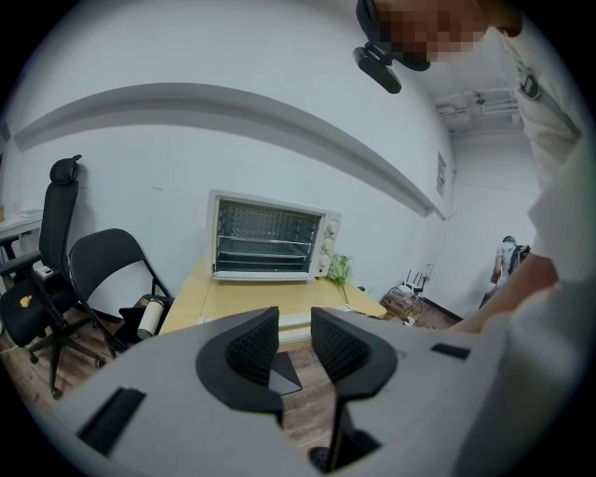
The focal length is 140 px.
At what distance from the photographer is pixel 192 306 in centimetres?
26.9

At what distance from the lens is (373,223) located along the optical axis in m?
1.164

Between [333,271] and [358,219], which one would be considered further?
[358,219]

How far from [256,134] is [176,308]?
84.9 cm

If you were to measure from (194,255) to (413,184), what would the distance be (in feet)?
6.027

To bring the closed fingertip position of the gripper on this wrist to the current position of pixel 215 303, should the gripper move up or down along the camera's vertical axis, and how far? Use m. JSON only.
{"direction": "down", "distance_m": 0.111}

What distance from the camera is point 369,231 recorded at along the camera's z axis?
1162mm

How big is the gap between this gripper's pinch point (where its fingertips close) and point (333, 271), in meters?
0.467

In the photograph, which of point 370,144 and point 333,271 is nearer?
point 333,271

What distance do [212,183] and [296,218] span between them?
477 mm

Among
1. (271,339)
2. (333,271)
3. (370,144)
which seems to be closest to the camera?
(271,339)

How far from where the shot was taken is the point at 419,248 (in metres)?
1.717

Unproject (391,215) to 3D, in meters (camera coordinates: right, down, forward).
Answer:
(0.944, -0.222, 1.252)

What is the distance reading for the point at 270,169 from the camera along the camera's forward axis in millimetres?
740

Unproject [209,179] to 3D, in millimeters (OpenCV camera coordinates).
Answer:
(-460, -304, 631)

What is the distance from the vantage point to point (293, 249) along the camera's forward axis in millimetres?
611

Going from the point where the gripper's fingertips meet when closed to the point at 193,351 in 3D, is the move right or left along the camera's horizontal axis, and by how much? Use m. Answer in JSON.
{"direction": "left", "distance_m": 0.055}

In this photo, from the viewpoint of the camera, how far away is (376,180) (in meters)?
1.068

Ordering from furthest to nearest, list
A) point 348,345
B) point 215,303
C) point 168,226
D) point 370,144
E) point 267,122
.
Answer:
point 370,144 > point 267,122 > point 168,226 > point 215,303 > point 348,345

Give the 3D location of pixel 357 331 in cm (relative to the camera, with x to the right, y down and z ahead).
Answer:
(3.2, 5.0, 6.4)

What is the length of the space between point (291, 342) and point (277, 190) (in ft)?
2.405

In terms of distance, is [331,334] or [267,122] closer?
[331,334]

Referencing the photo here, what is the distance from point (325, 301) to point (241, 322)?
38.4cm

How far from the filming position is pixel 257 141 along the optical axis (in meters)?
0.674

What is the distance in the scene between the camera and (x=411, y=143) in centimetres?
94.4

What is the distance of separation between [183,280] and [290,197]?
81.7cm

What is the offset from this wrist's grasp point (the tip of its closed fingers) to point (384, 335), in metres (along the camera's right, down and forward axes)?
(0.036, -0.004, -0.054)
